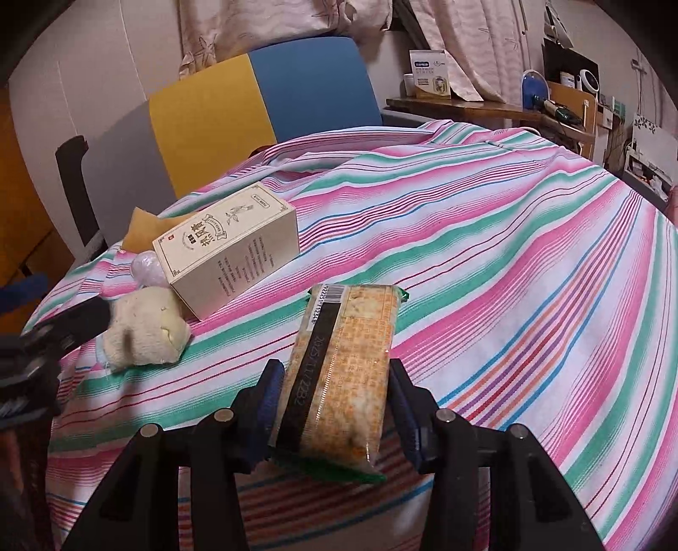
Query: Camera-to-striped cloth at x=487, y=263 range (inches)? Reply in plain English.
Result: I'd say 6.3 inches.
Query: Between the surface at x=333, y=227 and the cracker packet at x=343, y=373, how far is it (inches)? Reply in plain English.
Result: My estimate is 5.9 inches.
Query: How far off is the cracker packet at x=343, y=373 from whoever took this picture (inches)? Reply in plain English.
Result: Approximately 4.1 inches.
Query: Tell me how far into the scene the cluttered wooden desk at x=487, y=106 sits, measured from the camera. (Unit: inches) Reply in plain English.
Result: Estimated at 25.2 inches.
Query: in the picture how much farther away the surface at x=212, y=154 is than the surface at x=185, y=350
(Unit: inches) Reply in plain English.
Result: 20.4 inches farther.
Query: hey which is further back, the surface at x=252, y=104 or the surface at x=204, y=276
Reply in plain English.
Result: Looks like the surface at x=252, y=104.
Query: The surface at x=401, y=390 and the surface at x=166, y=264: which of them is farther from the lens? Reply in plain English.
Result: The surface at x=166, y=264, I'd say.
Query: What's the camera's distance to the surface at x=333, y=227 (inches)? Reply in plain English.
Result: That's 8.8 inches.
